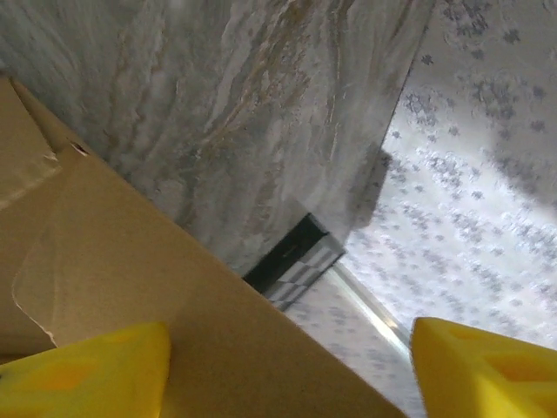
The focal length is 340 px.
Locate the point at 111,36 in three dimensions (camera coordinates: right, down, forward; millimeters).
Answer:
(-81, -83, 161)

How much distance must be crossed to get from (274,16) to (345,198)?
1.210 feet

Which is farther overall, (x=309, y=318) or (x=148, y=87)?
(x=309, y=318)

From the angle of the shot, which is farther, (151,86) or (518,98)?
(518,98)

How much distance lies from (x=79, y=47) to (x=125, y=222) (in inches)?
3.90

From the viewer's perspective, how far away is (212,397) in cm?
8.9

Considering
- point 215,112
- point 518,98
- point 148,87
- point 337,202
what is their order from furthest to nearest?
point 337,202, point 518,98, point 215,112, point 148,87

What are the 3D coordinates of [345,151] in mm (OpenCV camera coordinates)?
(79, -73, 429)

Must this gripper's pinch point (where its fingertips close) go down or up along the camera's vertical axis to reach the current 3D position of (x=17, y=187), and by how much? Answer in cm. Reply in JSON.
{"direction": "up", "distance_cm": 4.3}

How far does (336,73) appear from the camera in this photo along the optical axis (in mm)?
302

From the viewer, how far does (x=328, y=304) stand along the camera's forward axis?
856 millimetres

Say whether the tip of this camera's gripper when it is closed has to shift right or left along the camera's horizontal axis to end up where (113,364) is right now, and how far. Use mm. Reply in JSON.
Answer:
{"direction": "left", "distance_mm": 35}

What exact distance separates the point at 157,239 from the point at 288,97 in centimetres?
20.4

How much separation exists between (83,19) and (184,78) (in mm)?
63

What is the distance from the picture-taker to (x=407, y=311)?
2.410 ft

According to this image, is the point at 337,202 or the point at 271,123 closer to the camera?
the point at 271,123

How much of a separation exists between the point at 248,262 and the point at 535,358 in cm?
41.9

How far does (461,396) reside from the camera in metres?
0.068

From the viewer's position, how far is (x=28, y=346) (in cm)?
22.9

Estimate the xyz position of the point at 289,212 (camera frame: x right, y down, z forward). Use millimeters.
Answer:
(9, 3, 446)

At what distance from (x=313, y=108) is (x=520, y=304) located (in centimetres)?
39.8

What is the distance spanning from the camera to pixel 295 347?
9.3 centimetres

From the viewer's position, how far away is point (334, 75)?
302 millimetres

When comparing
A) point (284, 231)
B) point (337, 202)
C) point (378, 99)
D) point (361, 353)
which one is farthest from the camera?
point (361, 353)

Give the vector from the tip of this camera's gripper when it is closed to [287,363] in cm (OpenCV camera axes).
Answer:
(0.0, 0.7, 0.0)

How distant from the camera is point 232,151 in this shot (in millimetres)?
283

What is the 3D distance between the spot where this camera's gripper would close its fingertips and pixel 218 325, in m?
0.020
